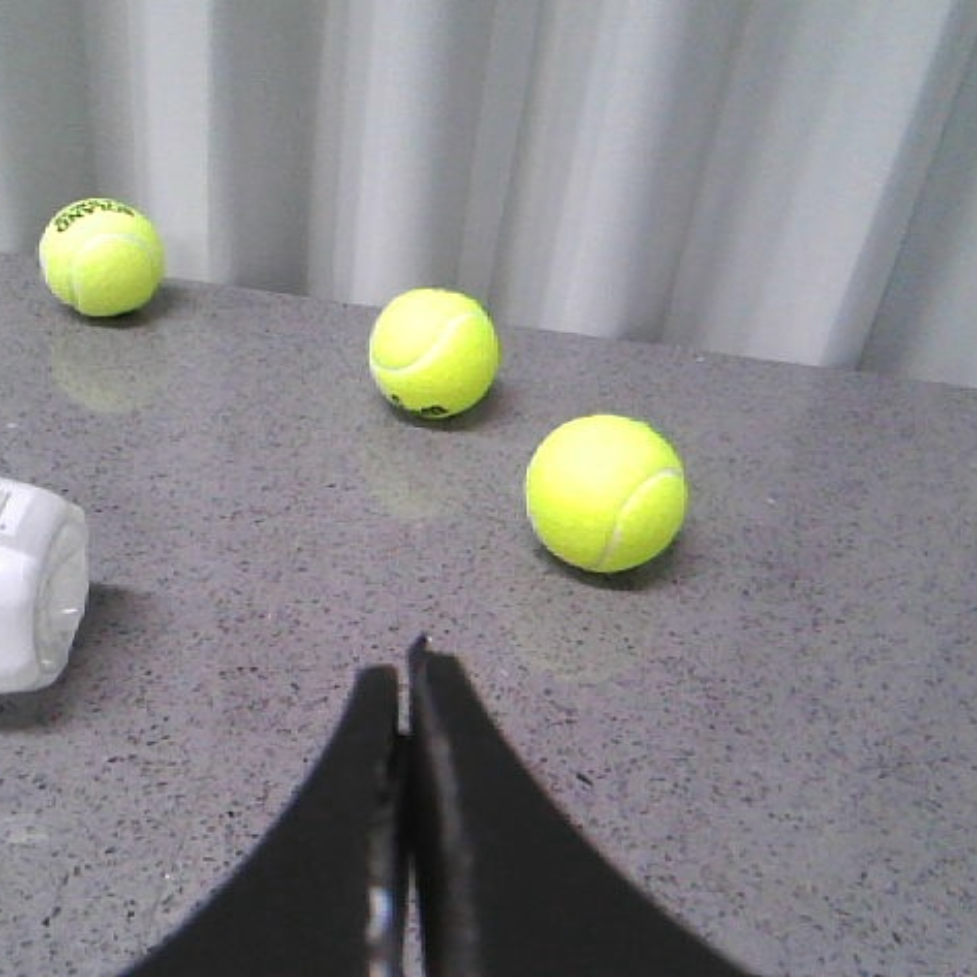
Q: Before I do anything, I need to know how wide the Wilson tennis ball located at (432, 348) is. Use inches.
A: 2.6
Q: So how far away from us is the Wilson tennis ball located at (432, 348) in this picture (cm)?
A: 50.2
